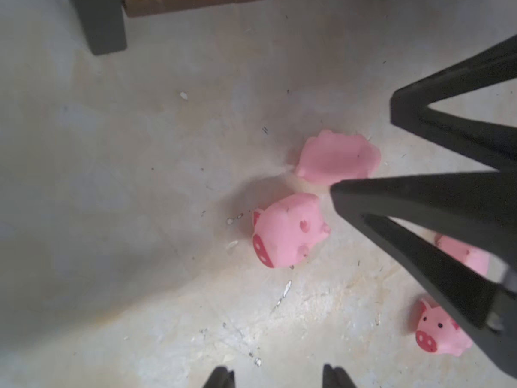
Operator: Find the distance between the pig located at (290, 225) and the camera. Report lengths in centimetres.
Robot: Around 13.9 cm.
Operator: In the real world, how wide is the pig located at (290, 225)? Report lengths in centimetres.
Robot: I'd put it at 3.9 cm.
